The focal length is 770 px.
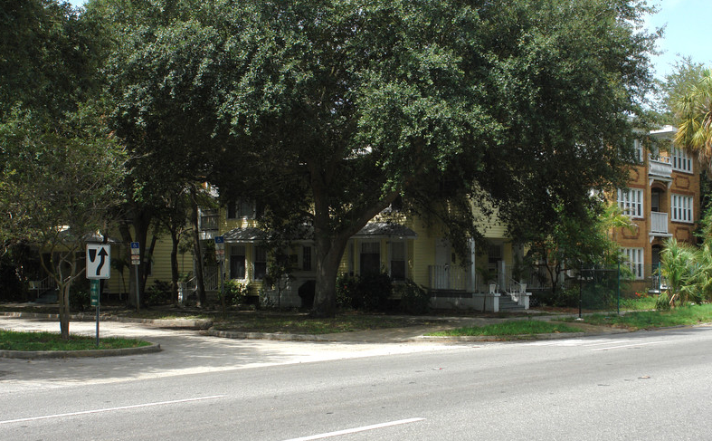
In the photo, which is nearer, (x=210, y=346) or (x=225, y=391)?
(x=225, y=391)

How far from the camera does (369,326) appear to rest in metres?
23.4

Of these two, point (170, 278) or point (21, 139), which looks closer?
point (21, 139)

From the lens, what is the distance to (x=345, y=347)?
1892 centimetres

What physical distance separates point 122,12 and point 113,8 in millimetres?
244

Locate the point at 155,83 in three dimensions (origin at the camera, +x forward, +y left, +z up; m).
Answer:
(20.11, 5.08, 3.47)

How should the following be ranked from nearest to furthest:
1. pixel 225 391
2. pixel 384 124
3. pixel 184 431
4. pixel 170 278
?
pixel 184 431 → pixel 225 391 → pixel 384 124 → pixel 170 278

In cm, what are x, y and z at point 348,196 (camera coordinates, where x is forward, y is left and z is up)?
(2546, 22, 80)

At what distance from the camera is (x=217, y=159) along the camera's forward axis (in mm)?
24380

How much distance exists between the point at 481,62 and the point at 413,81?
198 cm

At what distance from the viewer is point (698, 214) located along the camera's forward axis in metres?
44.0

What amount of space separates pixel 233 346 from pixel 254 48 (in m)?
7.39

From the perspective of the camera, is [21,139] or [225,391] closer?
[225,391]

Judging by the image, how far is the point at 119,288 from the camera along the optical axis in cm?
4542

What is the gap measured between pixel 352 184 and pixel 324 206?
116cm

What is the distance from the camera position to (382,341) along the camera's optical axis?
2000 cm

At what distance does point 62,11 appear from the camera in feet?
62.9

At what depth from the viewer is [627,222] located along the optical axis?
1331 inches

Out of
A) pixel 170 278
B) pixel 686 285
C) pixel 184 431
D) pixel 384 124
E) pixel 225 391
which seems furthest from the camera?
pixel 170 278

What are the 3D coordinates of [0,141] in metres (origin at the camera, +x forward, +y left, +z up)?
(23.79, 10.49, 2.33)

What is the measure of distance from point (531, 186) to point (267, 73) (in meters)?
10.1

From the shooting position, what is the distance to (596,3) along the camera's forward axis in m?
20.4

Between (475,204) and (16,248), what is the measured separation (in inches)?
948
